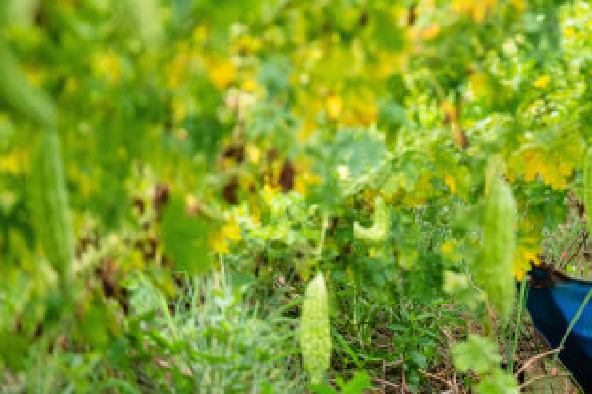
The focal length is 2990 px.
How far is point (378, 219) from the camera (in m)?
11.061
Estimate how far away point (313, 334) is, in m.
10.201
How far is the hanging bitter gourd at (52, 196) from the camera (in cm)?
749.3
